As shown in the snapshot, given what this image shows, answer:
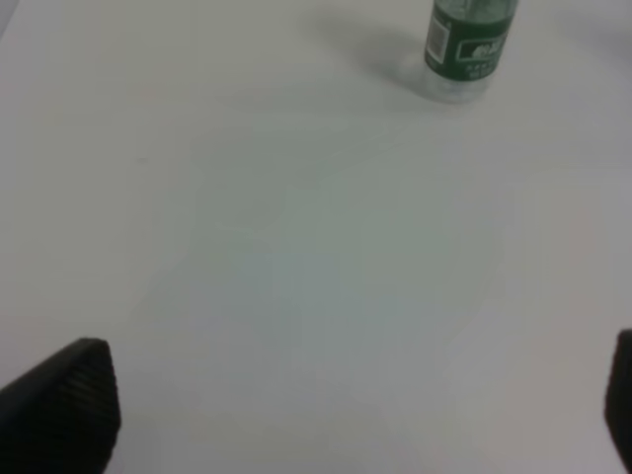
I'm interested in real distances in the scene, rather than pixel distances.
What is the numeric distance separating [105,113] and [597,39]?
0.397m

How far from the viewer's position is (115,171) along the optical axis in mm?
407

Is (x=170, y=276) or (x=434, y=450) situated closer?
(x=434, y=450)

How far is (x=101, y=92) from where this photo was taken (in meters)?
0.461

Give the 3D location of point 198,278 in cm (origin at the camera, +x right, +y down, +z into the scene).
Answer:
(-6.8, 2.6, 35.0)

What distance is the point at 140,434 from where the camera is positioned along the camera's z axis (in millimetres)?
292

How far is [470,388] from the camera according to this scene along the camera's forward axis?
30.6 centimetres

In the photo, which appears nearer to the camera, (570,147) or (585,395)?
(585,395)

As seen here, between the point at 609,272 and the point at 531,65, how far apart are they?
0.199 metres

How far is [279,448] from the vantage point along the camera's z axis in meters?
0.287

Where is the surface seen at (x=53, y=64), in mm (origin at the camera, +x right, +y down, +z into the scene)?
(-208, -135, 483)

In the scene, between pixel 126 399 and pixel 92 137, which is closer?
pixel 126 399

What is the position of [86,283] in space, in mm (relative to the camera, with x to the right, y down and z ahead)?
(-132, 29, 348)

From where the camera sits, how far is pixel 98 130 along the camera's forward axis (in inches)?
17.04

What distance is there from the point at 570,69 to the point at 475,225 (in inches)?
7.36

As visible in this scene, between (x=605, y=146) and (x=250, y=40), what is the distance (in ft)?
0.937

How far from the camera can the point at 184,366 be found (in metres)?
0.314

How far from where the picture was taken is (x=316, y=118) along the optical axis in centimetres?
44.0

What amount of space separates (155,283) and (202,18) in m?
0.277

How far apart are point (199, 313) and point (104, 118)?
0.623ft

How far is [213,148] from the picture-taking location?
0.420 metres
